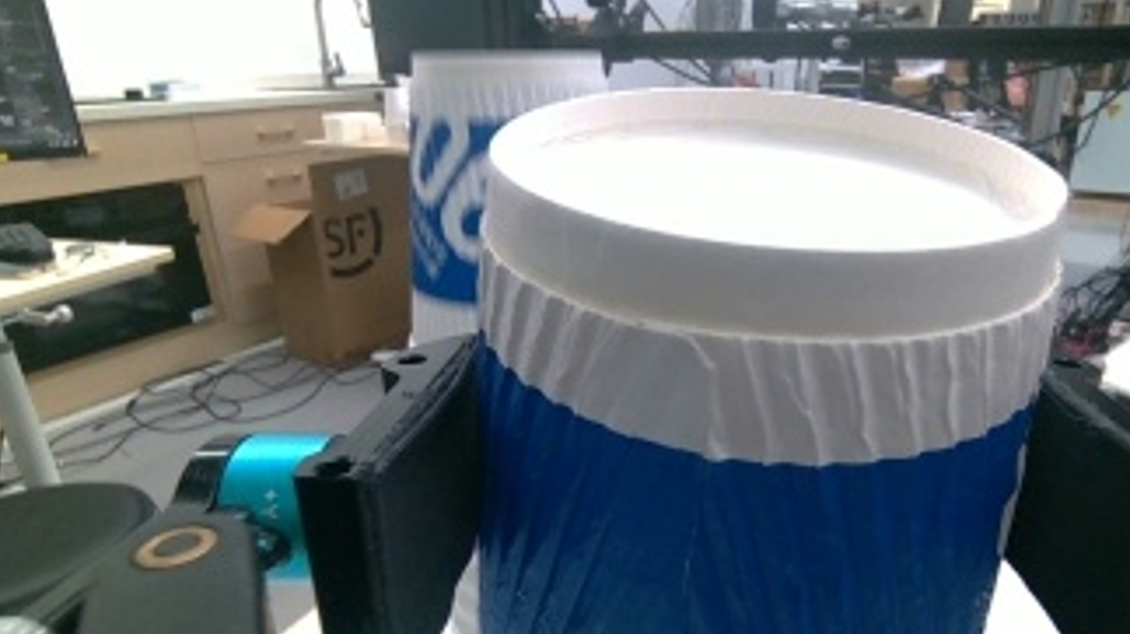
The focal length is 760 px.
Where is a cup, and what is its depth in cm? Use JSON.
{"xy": [760, 446], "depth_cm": 6.6}
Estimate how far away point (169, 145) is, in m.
2.324
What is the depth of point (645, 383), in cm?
6.6
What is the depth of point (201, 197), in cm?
242.7
